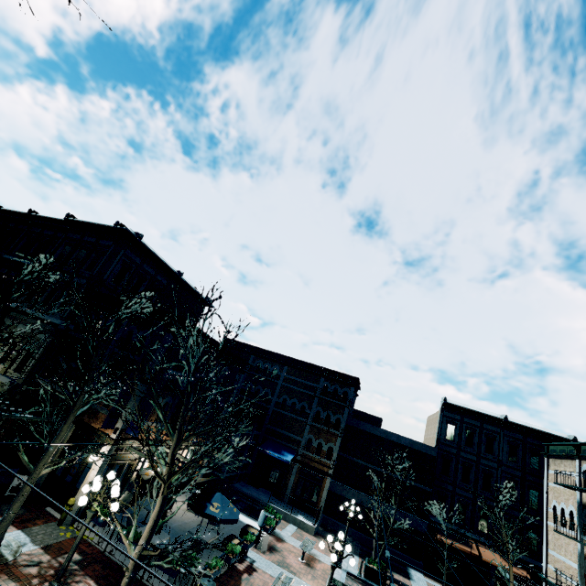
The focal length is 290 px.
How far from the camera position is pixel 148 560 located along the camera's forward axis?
11047 mm

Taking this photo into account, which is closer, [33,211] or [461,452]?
[33,211]

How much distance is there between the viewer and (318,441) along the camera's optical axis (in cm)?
2666

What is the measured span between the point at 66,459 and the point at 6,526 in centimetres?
225

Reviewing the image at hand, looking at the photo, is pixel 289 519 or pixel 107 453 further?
pixel 289 519

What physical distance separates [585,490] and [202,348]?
75.2 ft

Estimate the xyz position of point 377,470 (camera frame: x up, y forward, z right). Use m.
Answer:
(-16.07, 26.58, 7.68)

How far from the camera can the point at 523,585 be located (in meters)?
17.0

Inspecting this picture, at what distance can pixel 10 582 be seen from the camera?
346 inches

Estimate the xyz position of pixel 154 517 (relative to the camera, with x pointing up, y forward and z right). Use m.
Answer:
(-6.42, 8.37, -3.96)

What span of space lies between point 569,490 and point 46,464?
97.4 feet

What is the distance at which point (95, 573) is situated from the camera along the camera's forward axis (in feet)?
34.0

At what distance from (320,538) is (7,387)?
2256 centimetres

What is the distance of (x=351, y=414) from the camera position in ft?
106

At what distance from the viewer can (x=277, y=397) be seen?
1153 inches

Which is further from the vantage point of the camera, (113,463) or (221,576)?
(113,463)

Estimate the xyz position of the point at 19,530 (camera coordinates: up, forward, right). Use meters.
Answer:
(-8.89, 10.97, -10.23)

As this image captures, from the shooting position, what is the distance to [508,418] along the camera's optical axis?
87.7 feet

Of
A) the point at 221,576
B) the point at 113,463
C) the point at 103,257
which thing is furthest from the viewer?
the point at 103,257

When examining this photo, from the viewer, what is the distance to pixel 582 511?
1798 centimetres

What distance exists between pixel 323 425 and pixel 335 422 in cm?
114

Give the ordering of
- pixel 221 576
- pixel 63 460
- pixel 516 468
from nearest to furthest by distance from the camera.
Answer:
pixel 63 460
pixel 221 576
pixel 516 468

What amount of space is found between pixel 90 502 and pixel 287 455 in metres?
15.8
